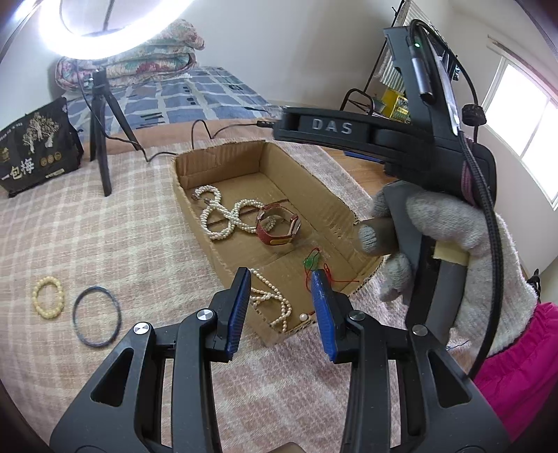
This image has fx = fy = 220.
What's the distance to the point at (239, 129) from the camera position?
48.4 centimetres.
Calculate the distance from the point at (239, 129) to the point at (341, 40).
174.1 centimetres.
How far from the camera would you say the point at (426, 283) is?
9.8 centimetres.
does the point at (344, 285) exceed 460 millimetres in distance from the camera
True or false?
False.
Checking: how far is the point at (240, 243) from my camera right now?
26.6 centimetres.
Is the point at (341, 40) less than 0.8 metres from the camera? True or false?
False.
